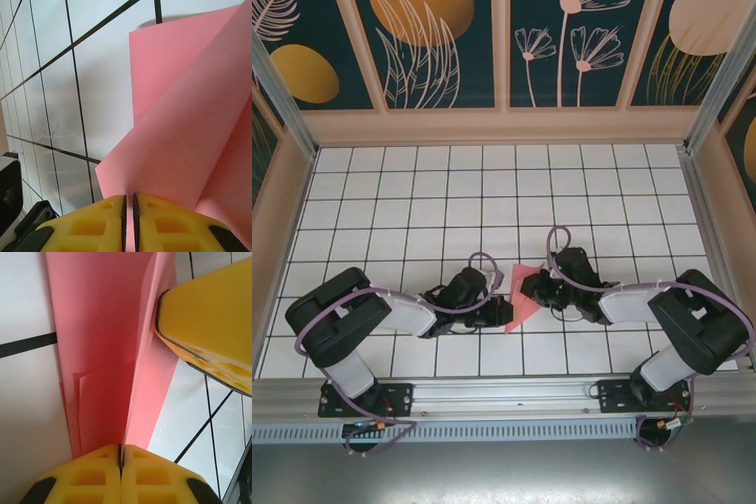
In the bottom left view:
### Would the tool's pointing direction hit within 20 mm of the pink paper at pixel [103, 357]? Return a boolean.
False

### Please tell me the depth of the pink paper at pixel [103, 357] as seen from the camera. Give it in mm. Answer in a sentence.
It's 91 mm away.

